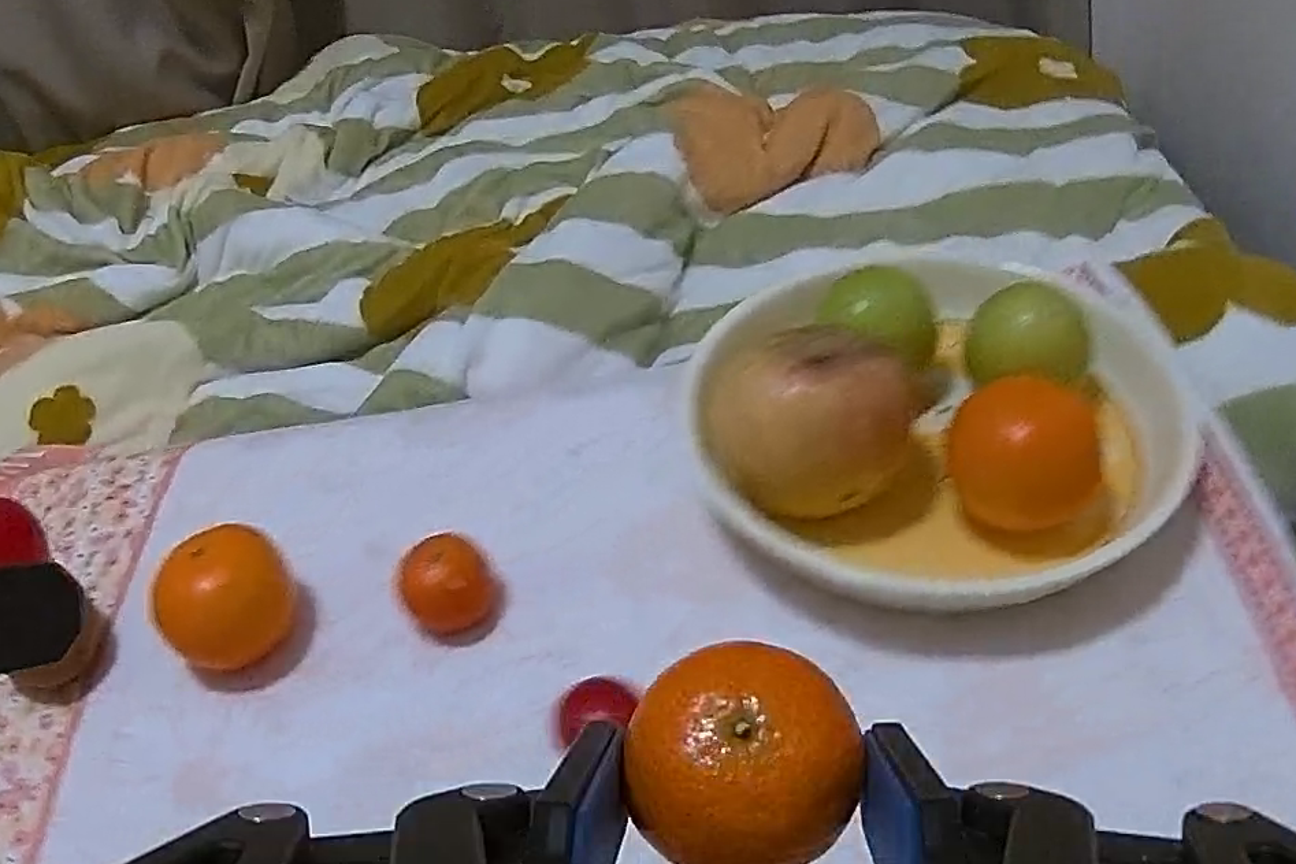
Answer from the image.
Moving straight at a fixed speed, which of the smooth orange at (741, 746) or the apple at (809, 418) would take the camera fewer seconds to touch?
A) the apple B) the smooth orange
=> B
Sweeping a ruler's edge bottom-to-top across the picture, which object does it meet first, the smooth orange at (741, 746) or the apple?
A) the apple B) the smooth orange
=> B
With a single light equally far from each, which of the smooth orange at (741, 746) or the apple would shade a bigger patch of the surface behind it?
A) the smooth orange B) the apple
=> B
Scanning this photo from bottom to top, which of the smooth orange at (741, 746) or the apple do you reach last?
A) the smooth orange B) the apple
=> B
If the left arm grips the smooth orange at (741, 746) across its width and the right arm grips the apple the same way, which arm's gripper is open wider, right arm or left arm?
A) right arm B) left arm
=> A
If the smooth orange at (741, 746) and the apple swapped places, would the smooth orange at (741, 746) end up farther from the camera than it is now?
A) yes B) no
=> A
